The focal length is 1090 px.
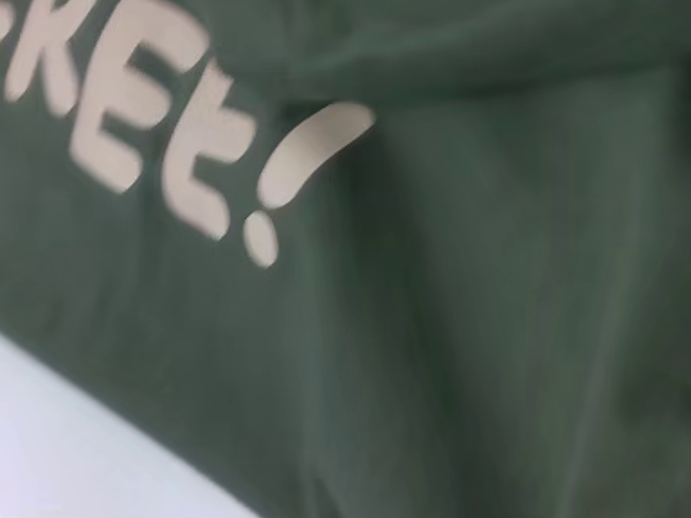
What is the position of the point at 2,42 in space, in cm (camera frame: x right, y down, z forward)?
(-10.8, -6.8, 34.0)

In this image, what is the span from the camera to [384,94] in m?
0.264

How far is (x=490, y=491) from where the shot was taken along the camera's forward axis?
0.236 m

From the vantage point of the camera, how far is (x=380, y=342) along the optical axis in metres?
0.252

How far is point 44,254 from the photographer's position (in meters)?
0.318

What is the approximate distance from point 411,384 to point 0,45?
181 mm

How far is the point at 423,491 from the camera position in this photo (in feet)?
0.788

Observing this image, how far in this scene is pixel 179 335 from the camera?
289mm

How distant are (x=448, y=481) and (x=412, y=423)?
1.5 centimetres

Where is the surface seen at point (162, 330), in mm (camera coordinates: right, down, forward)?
(-49, 19, 292)

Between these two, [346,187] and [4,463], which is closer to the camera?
[346,187]

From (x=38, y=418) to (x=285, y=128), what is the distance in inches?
4.44

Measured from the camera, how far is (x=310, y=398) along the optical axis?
0.261 meters

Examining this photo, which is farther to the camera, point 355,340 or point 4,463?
point 4,463

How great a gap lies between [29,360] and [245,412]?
78 millimetres

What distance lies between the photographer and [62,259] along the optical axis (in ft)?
1.030

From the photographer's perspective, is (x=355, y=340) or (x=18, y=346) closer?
(x=355, y=340)
